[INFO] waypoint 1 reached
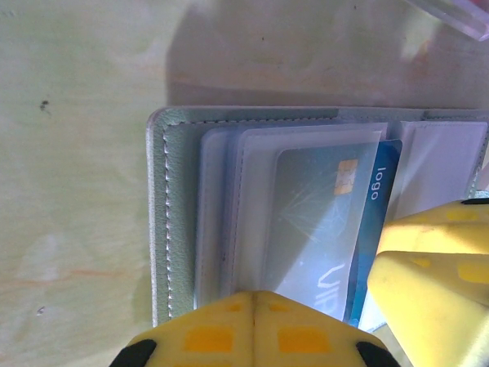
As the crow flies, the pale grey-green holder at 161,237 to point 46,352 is 0.039 m.
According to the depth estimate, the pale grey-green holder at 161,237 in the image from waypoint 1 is 0.082 m from the camera.
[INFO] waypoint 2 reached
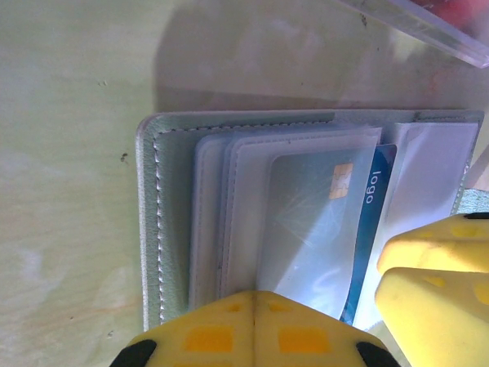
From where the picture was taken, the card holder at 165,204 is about 0.074 m away.
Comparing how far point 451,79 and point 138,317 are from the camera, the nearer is point 138,317.
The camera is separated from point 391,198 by 0.121 m.
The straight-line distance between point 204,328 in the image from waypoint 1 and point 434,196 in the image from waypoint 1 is 0.121 m.
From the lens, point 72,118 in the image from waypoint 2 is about 0.062 m away.
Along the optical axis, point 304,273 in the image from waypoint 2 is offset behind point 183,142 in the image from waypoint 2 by 0.031 m.
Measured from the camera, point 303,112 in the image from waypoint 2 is 0.091 m away.
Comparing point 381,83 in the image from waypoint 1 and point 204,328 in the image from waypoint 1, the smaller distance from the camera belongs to point 204,328 in the image from waypoint 1.
